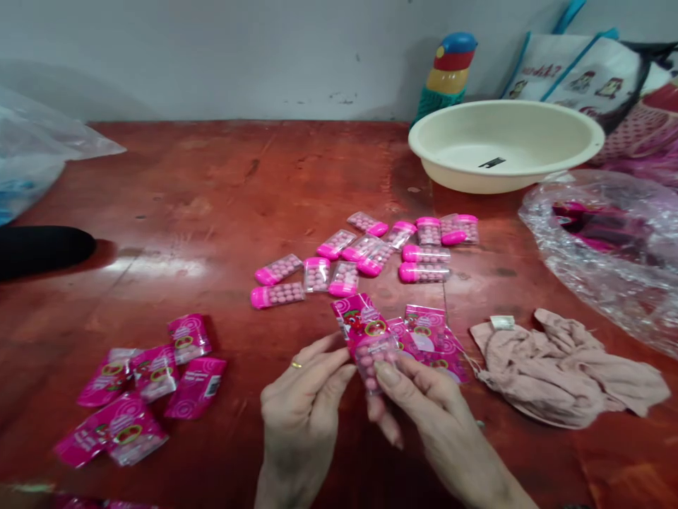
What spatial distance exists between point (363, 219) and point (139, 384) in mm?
403

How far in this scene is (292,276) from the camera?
1.126ft

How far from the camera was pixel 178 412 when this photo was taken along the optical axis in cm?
24.9

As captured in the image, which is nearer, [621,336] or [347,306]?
[347,306]

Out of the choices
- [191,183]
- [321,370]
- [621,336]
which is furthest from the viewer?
[191,183]

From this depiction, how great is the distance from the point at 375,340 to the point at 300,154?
55.4 cm

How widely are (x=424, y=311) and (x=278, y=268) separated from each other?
22.8 centimetres

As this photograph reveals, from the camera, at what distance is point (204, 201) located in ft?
1.51

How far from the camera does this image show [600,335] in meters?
0.26

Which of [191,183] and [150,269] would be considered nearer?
[150,269]

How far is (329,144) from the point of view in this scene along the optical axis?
555 millimetres

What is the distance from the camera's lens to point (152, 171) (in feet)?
1.80

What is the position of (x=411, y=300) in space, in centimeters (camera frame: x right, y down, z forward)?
(10.4, 8.7, 31.0)

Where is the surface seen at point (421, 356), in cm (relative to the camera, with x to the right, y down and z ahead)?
(10.3, 16.7, 26.7)

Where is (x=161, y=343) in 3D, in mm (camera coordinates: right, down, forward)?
(-234, 157, 313)

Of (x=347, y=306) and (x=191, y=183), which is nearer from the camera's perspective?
(x=347, y=306)

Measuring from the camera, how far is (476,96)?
49.8 centimetres

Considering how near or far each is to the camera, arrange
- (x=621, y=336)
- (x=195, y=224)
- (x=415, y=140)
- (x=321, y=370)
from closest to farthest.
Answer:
1. (x=321, y=370)
2. (x=621, y=336)
3. (x=415, y=140)
4. (x=195, y=224)

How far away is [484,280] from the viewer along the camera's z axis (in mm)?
315

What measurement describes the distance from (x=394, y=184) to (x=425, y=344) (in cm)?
38.7

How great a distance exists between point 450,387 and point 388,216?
0.33m

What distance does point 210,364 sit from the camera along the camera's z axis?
0.27m

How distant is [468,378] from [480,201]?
38.9 centimetres
